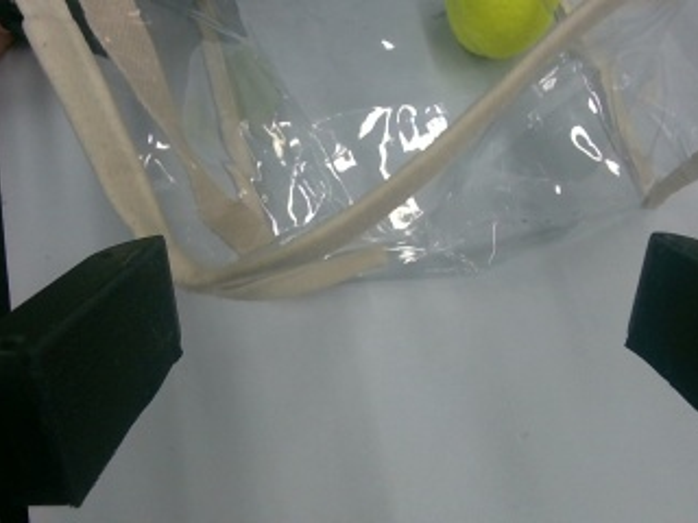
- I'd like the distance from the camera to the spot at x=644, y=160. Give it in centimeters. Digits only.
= 29.3
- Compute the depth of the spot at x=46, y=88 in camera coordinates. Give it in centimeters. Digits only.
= 30.1
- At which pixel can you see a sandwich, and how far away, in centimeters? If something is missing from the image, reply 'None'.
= None
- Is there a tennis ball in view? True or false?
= True
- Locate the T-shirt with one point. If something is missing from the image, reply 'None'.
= None
